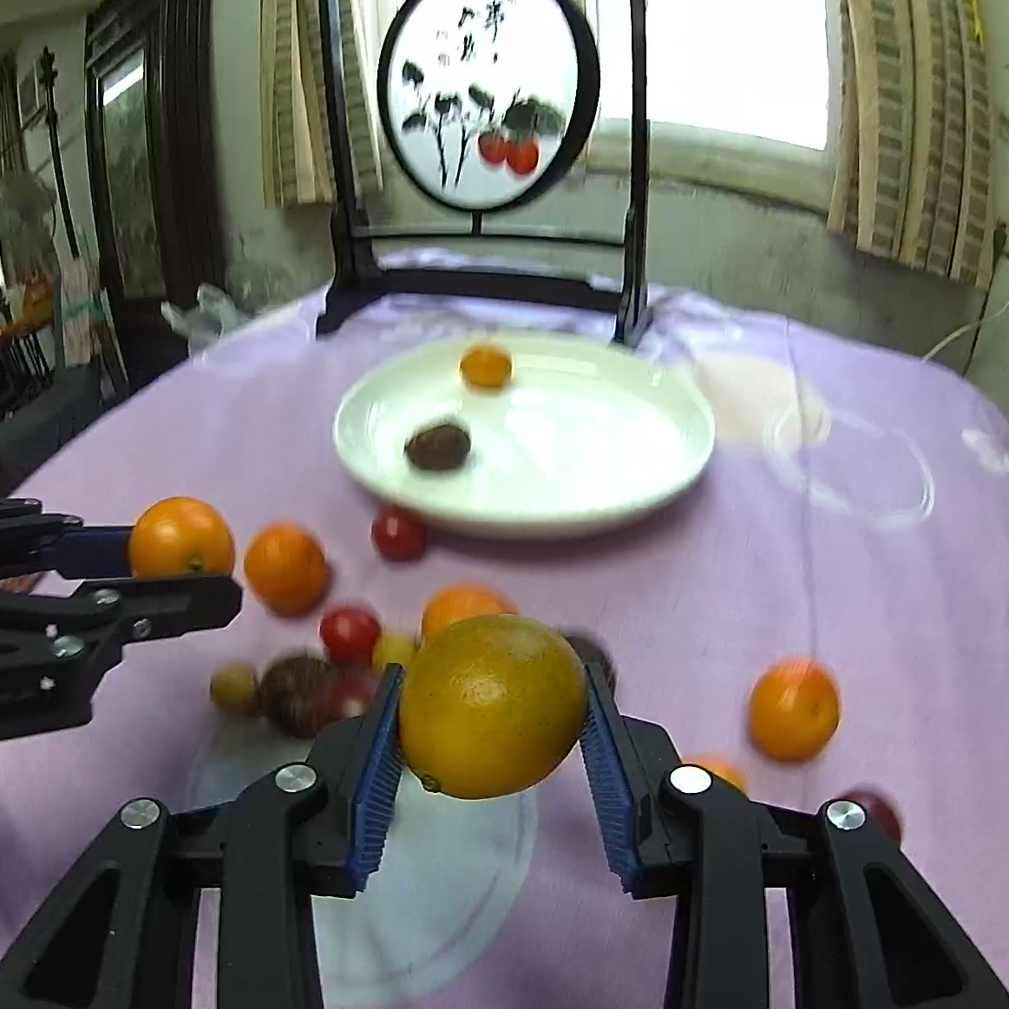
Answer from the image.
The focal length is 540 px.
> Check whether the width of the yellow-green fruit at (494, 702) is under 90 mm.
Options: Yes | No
Yes
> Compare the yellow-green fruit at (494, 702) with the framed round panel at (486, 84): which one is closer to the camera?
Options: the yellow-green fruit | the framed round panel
the yellow-green fruit
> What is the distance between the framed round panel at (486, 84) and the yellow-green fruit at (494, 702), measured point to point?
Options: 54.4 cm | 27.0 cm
54.4 cm
